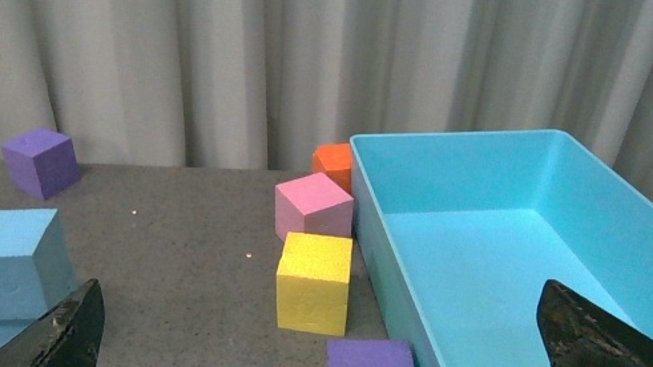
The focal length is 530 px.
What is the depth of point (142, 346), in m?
0.45
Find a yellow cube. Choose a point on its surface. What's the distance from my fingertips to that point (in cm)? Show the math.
Where the fingertips would meet: at (308, 294), depth ≈ 10.0 cm
Yellow cube: at (314, 267), depth ≈ 44.0 cm
Ahead = object depth − fingertip depth = 44.0 − 10.0 = 34.0 cm
Right of the fingertips ≈ 3.2 cm
Down from the fingertips ≈ 5.4 cm
Straight-line distance = √(ahead² + right² + down²) = √(34.0² + 3.2² + 5.4²) = 34.6 cm
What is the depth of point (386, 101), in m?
0.72
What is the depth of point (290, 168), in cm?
75.4
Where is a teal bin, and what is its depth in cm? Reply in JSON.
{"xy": [468, 218], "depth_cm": 60.7}
